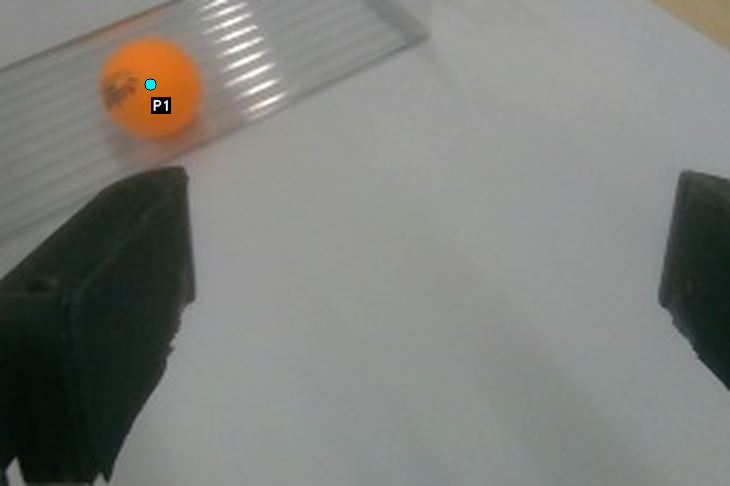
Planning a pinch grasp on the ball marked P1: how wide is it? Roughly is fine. approx. 37 mm
